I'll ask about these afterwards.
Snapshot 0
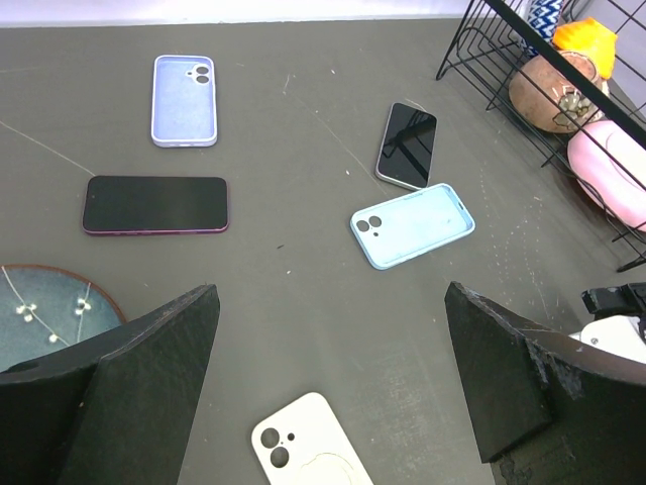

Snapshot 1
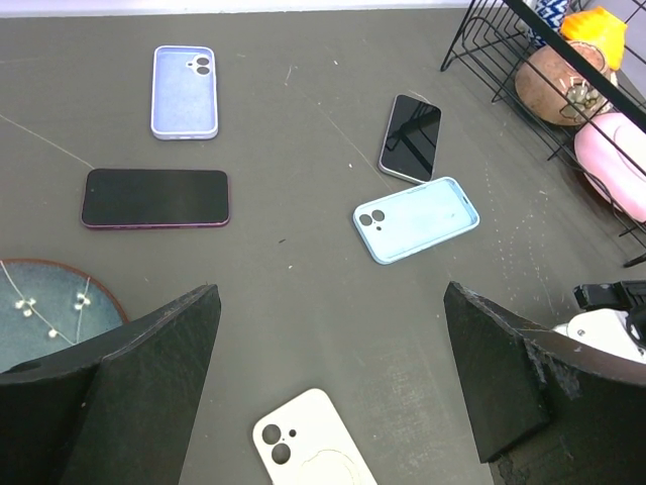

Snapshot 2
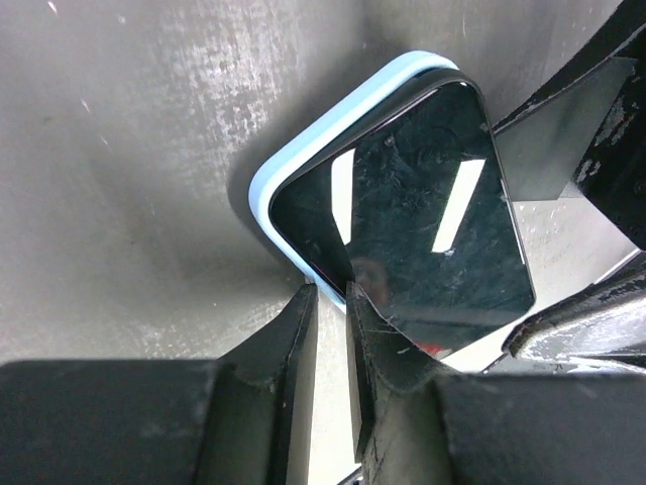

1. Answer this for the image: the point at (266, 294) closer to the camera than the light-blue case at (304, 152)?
no
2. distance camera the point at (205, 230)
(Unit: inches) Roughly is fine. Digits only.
5
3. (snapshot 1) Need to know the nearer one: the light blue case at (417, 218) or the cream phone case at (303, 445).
cream phone case
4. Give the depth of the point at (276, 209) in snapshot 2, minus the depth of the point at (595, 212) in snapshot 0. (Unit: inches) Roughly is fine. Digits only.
-17
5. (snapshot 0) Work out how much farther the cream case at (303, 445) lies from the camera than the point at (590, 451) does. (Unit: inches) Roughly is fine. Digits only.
11
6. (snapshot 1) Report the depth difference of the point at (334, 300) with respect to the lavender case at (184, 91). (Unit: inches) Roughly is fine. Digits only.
-3
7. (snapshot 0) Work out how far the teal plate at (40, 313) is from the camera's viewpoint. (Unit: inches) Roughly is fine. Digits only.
14
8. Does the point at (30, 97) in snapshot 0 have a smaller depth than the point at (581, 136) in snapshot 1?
yes
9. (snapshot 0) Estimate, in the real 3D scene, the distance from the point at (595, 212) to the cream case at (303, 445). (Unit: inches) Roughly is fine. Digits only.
20
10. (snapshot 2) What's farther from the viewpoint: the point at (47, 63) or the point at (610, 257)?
point at (610, 257)
